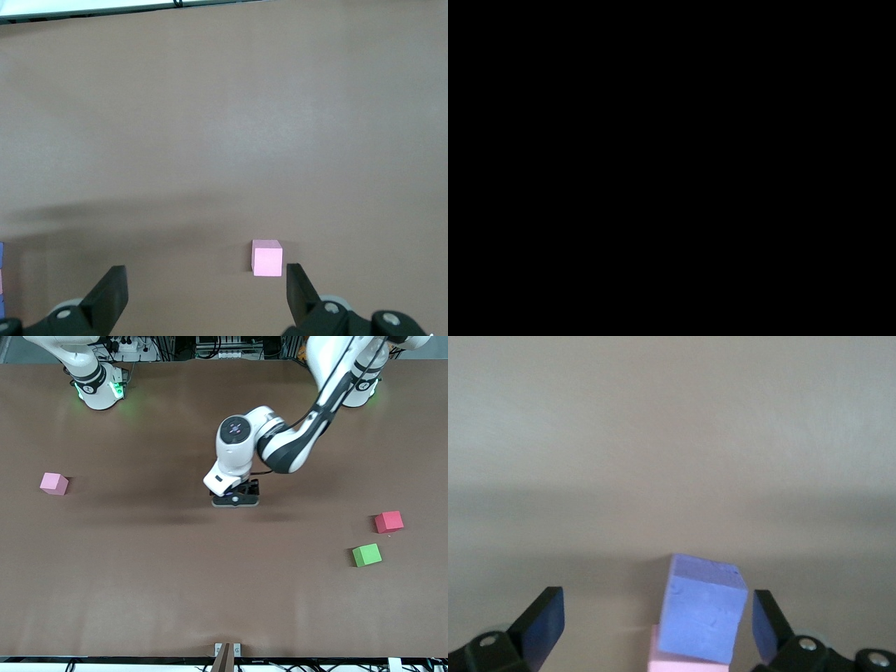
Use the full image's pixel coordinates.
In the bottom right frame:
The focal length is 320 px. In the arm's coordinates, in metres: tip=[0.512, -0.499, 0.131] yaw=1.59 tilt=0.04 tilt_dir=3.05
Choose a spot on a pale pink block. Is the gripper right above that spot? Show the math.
Pale pink block: pixel (689, 668)
Going straight down, the gripper lands at: (667, 544)
Error right in the picture ≈ 0.016 m
Error up in the picture ≈ -0.083 m
Picture right, in the arm's axes = (cos(yaw), sin(yaw)) = (cos(1.59), sin(1.59)) = (-0.019, 1.000)
Picture up, in the arm's axes = (-sin(yaw), cos(yaw)) = (-1.000, -0.019)
Move = error right × picture right + error up × picture up = 0.016 × (-0.019, 1.000) + (-0.083) × (-1.000, -0.019) = (0.083, 0.018) m
Target = tip + move = (0.512, -0.499) + (0.083, 0.018) = (0.595, -0.481) m
Distance to move = √(0.083² + 0.018²) = 0.085 m
Lined up (within 0.02 m)? 0.085 ≥ 0.02, so no
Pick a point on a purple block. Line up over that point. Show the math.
Purple block: pixel (700, 609)
Going straight down, the gripper lands at: (667, 544)
Error right in the picture ≈ 0.025 m
Error up in the picture ≈ -0.034 m
Picture right, in the arm's axes = (cos(yaw), sin(yaw)) = (cos(1.59), sin(1.59)) = (-0.019, 1.000)
Picture up, in the arm's axes = (-sin(yaw), cos(yaw)) = (-1.000, -0.019)
Move = error right × picture right + error up × picture up = 0.025 × (-0.019, 1.000) + (-0.034) × (-1.000, -0.019) = (0.034, 0.026) m
Target = tip + move = (0.512, -0.499) + (0.034, 0.026) = (0.546, -0.473) m
Distance to move = √(0.034² + 0.026²) = 0.043 m
Lined up already (within 0.02 m)? 0.043 ≥ 0.02, so no
